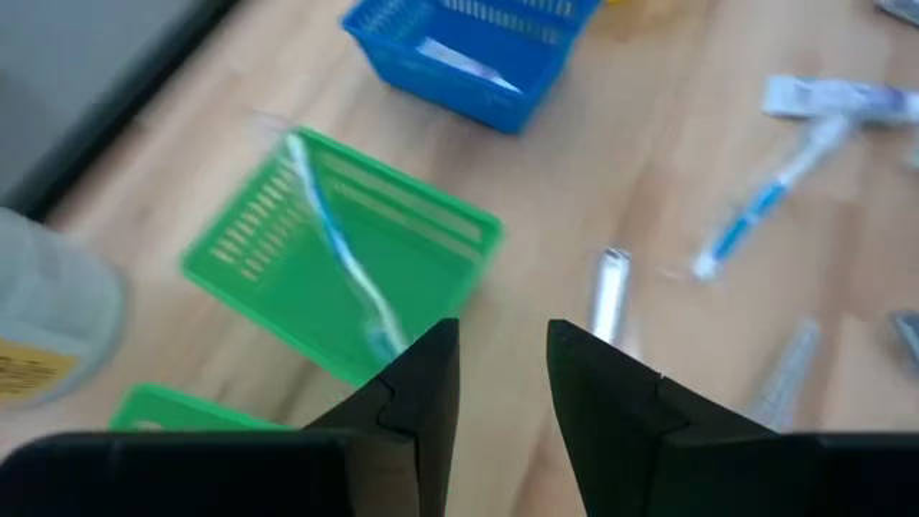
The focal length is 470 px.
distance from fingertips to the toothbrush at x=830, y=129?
33.3 cm.
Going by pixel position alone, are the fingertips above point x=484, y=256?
No.
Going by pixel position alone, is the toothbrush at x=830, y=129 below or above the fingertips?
Above.
